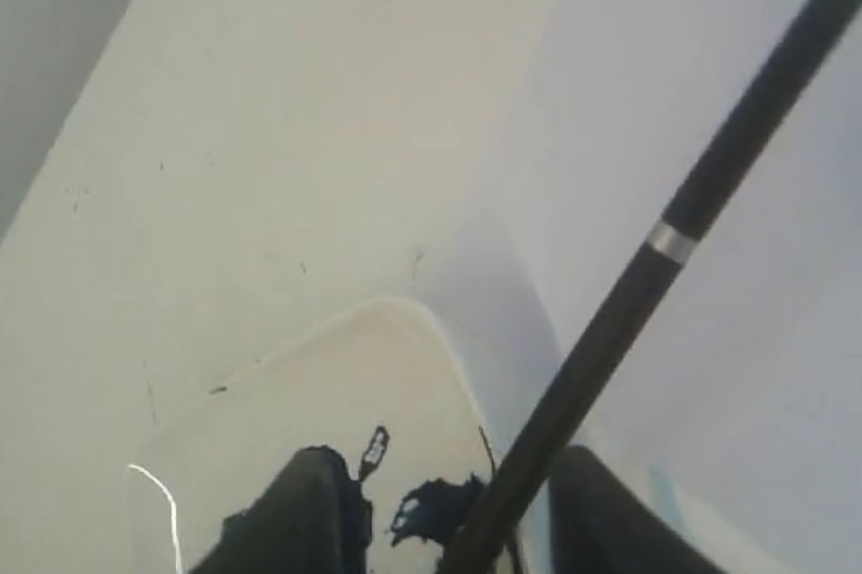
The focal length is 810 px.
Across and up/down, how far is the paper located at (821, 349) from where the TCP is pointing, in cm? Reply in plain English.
9 centimetres to the right and 0 centimetres up, roughly.
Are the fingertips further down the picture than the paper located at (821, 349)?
Yes.
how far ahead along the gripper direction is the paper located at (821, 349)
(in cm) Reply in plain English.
6 centimetres from the fingertips.
